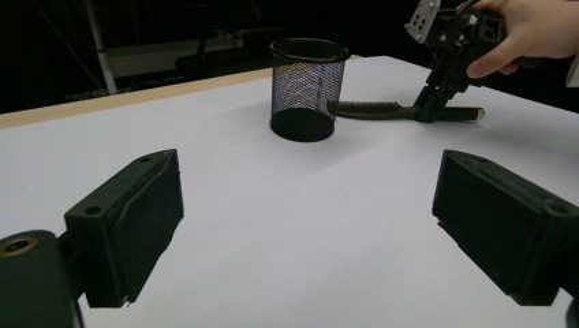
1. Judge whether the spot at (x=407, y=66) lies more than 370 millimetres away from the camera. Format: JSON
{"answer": true}
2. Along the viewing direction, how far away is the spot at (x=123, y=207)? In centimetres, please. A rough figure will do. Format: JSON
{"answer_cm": 7}
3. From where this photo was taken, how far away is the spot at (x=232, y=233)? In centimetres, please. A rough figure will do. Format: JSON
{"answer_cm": 24}
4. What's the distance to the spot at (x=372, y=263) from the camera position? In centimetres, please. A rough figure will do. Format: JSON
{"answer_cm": 22}
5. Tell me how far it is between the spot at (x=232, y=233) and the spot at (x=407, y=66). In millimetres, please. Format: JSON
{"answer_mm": 581}
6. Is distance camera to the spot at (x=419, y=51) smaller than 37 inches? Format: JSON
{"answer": false}
